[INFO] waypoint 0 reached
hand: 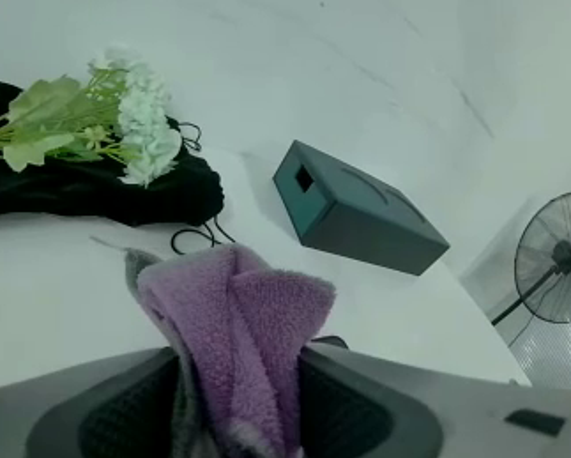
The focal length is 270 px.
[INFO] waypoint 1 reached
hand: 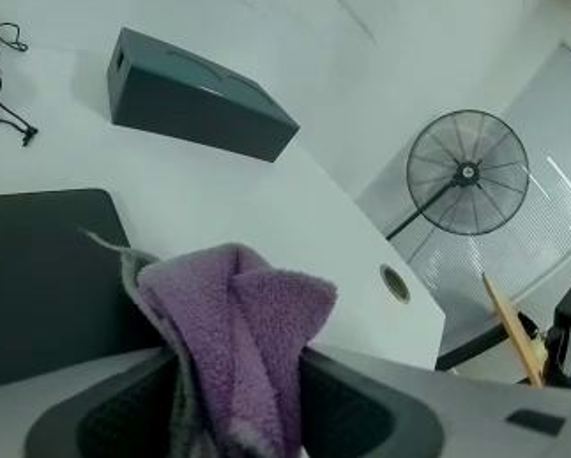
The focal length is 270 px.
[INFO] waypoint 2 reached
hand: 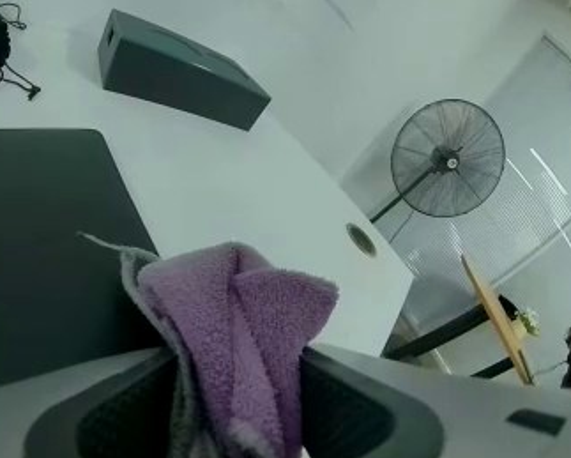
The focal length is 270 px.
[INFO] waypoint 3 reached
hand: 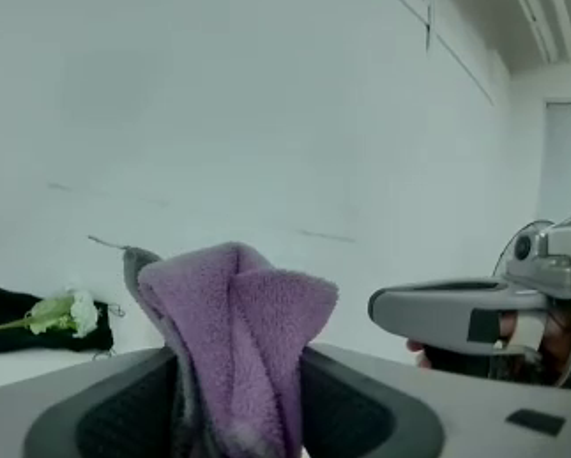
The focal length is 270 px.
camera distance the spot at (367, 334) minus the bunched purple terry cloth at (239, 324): 1096 millimetres
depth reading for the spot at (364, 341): 1204 millimetres
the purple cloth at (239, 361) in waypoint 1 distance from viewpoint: 95 millimetres
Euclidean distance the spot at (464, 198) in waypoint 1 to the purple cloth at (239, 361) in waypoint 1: 2069 millimetres
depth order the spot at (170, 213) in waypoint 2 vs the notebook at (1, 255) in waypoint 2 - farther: The spot at (170, 213) in waypoint 2
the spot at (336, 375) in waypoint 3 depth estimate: 85 millimetres
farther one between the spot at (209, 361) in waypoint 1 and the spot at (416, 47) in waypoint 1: The spot at (416, 47) in waypoint 1
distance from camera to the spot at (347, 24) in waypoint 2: 681 millimetres
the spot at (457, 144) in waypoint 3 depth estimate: 1334 millimetres
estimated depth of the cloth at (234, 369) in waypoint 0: 89 millimetres
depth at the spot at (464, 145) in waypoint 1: 1699 millimetres
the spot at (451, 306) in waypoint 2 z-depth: 2372 millimetres
